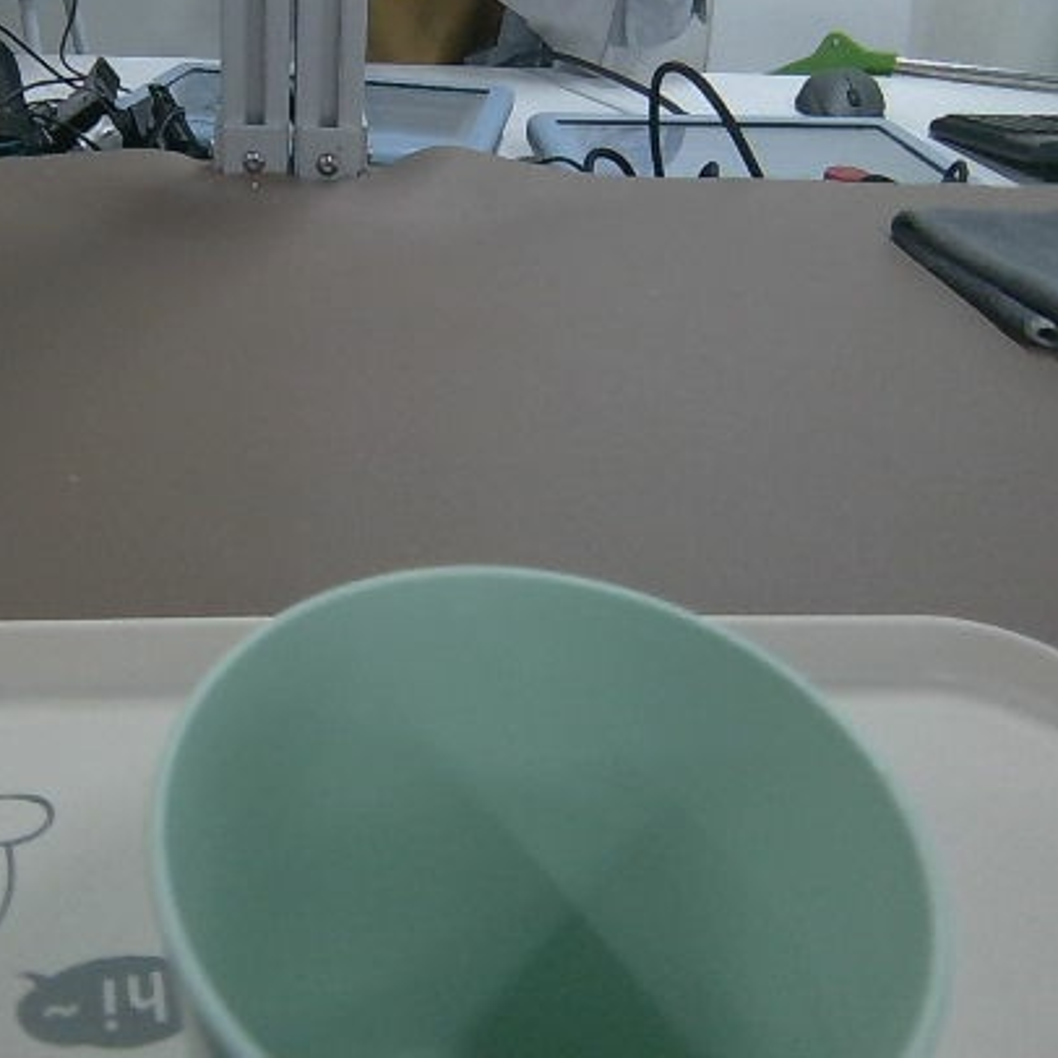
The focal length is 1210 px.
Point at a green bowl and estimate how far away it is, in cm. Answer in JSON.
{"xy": [512, 811], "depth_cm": 16.8}
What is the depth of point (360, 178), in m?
0.55
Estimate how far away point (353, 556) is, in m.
0.30
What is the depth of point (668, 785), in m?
0.16
